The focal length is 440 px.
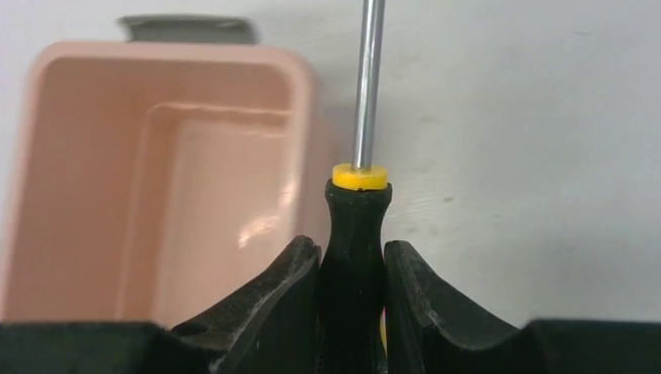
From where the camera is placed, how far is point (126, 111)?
1.275 ft

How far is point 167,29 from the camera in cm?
30.8

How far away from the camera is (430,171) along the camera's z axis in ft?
1.232

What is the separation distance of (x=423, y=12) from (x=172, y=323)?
0.377 m

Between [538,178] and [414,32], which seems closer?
[538,178]

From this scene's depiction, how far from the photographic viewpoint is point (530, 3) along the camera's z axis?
1.179 ft

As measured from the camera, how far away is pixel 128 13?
479mm

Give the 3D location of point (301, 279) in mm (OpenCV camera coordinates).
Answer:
(-6, 21, 100)

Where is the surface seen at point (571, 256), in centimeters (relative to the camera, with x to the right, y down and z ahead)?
(19.5, 5.7, 33.8)

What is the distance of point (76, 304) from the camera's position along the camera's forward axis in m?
0.365

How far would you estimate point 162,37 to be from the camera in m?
0.310

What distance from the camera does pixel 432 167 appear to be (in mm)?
375

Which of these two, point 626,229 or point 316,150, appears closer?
point 316,150

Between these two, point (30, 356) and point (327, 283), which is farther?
point (327, 283)

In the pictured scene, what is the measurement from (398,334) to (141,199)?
1.232ft

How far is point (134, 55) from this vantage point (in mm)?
299

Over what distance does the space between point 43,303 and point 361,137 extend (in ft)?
1.071

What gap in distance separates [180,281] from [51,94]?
0.657ft

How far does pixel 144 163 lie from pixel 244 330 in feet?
1.271

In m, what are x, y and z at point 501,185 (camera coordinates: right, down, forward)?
(0.144, -0.001, 0.357)

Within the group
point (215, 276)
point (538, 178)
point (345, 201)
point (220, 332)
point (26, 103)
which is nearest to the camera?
point (220, 332)

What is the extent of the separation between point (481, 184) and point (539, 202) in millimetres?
49

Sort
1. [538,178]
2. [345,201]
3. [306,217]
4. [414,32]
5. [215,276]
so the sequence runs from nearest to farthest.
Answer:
[345,201] < [306,217] < [538,178] < [414,32] < [215,276]
